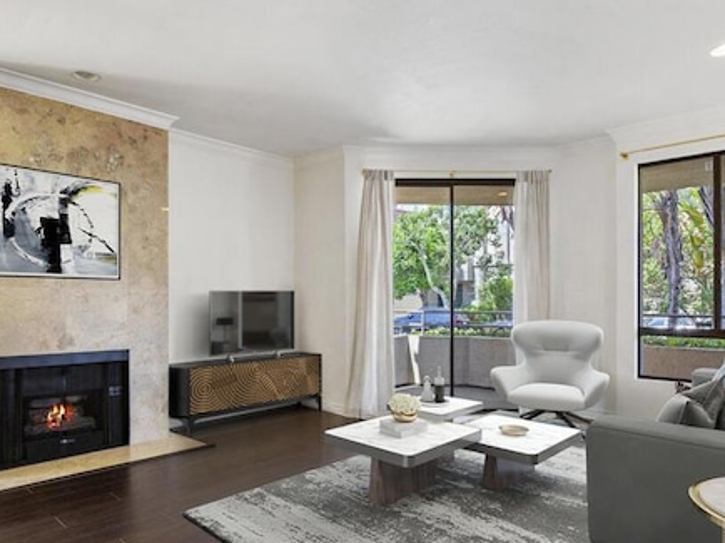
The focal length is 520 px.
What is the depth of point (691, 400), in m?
2.191
